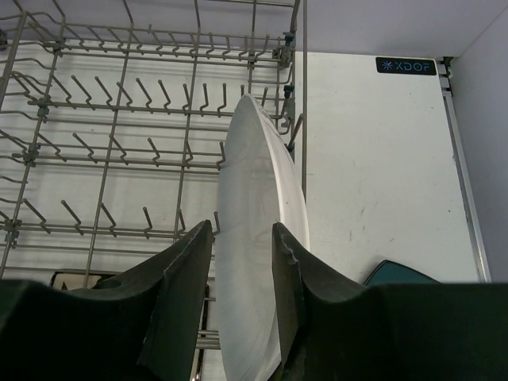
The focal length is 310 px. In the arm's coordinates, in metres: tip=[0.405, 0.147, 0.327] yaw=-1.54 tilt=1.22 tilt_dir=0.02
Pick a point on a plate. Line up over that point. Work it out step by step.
Plate: at (249, 294)
Spot straight below the gripper: (243, 264)
Offset right in the picture ≈ 0.006 m
Offset up in the picture ≈ -0.026 m
Picture right, in the arm's axes = (cos(yaw), sin(yaw)) = (cos(-1.54), sin(-1.54)) = (0.031, -1.000)
Picture up, in the arm's axes = (-sin(yaw), cos(yaw)) = (1.000, 0.031)
Move = offset right × picture right + offset up × picture up = 0.006 × (0.031, -1.000) + (-0.026) × (1.000, 0.031) = (-0.026, -0.007) m
New position = tip + move = (0.405, 0.147) + (-0.026, -0.007) = (0.379, 0.140) m
Length of the move = √((-0.026)² + (-0.007)²) = 0.027 m
Lined up before the move (within 0.02 m)? 0.027 ≥ 0.02, so no
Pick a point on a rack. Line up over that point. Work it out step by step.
Rack: at (117, 111)
Spot straight below the gripper: (243, 264)
Offset right in the picture ≈ -0.204 m
Offset up in the picture ≈ 0.245 m
Picture right, in the arm's axes = (cos(yaw), sin(yaw)) = (cos(-1.54), sin(-1.54)) = (0.031, -1.000)
Picture up, in the arm's axes = (-sin(yaw), cos(yaw)) = (1.000, 0.031)
Move = offset right × picture right + offset up × picture up = -0.204 × (0.031, -1.000) + 0.245 × (1.000, 0.031) = (0.239, 0.212) m
New position = tip + move = (0.405, 0.147) + (0.239, 0.212) = (0.644, 0.359) m
Length of the move = √(0.239² + 0.212²) = 0.319 m
Lined up before the move (within 0.02 m)? 0.319 ≥ 0.02, so no
